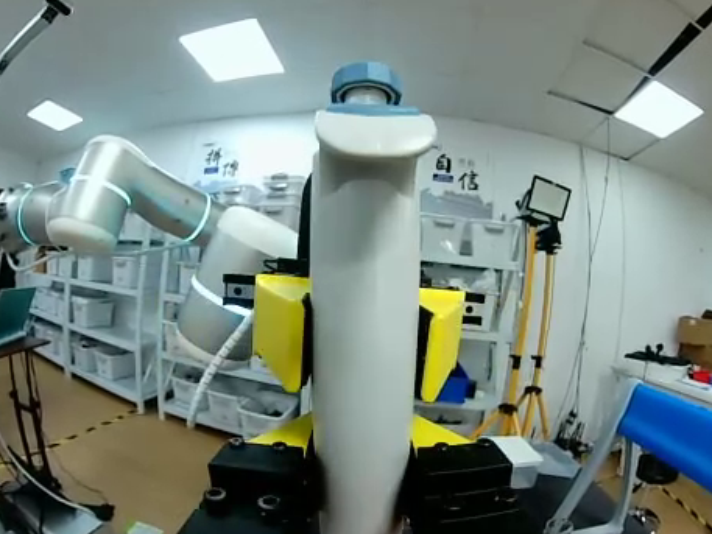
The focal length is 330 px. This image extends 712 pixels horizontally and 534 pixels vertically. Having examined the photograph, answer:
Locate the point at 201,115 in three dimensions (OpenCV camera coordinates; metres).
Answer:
(-1.481, -1.485, 2.691)

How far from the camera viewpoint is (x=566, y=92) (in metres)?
1.726

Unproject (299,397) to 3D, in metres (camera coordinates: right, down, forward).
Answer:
(-0.383, 0.875, 2.071)

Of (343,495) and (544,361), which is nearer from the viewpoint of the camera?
(343,495)

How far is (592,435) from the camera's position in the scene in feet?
6.663

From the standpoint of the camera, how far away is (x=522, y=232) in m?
1.762

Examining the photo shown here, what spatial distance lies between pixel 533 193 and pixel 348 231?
1.794m

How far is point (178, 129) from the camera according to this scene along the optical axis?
2802 millimetres

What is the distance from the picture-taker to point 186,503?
1.132 metres

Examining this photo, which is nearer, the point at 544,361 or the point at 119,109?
the point at 544,361

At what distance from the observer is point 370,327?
63 mm

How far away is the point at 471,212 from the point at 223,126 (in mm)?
2331

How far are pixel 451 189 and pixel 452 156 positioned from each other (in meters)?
0.286

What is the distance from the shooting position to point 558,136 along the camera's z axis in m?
2.317

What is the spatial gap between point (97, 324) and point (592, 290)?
14.381 ft

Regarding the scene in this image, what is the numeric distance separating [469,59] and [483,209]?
113.0 centimetres

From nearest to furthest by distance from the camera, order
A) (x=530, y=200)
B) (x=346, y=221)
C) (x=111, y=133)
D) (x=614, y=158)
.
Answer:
(x=346, y=221) → (x=530, y=200) → (x=614, y=158) → (x=111, y=133)

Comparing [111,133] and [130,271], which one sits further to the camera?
[111,133]

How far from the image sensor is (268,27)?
5.177ft

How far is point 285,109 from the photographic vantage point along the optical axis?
2.639m

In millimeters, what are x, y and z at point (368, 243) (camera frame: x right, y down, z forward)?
(2, -5, 63)

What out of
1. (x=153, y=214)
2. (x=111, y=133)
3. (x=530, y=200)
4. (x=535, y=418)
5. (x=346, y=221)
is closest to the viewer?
(x=346, y=221)

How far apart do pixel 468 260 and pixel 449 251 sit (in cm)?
13.1
